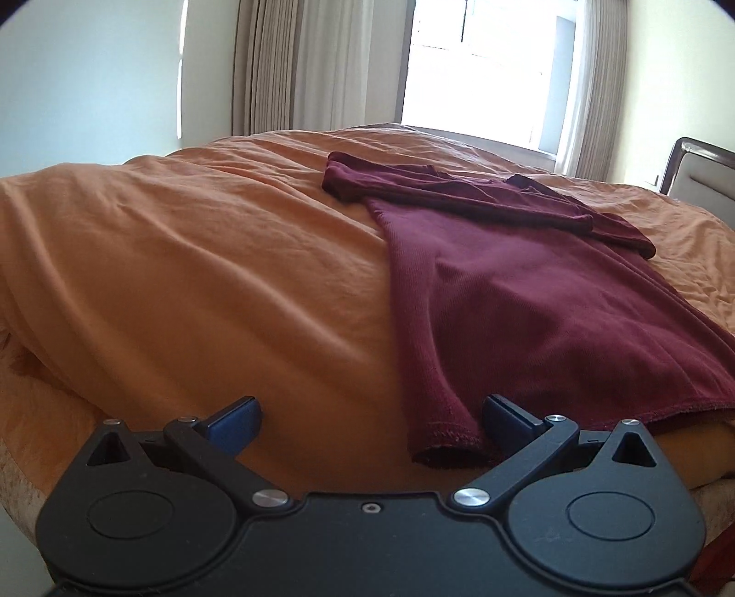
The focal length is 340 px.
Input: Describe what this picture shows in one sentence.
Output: A two-fingered robot gripper is in front of a bed with an orange cover and a maroon garment laid out on it, with a bright window and curtains in the background.
Input: How far back from the lens is the spot at pixel x=605, y=219?
Output: Approx. 429 millimeters.
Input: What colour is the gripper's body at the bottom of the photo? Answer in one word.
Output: Black
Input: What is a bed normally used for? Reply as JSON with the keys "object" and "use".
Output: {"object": "bed", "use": "sleeping or resting on"}
Input: Work out how far the orange bedspread at x=207, y=276 is from the camera's viewpoint.
Output: Approx. 177 millimeters.
